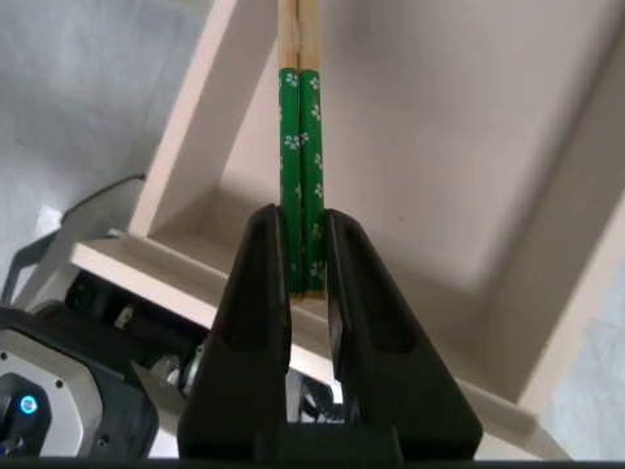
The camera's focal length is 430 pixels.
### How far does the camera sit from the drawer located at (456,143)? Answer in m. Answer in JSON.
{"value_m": 0.488}

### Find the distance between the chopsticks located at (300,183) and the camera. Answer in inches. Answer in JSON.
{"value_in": 6.4}

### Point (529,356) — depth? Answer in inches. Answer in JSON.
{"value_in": 13.9}

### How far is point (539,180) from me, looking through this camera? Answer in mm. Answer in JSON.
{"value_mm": 470}

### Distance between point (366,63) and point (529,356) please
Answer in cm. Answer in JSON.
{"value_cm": 33.9}

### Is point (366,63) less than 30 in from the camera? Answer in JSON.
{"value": true}

